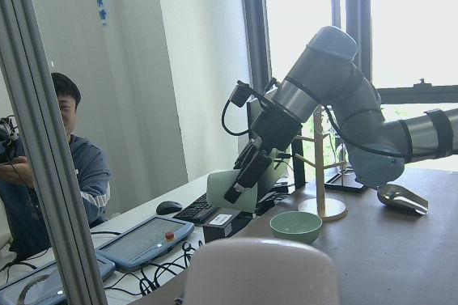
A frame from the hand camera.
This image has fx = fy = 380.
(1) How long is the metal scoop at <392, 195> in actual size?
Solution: Around 0.150m.
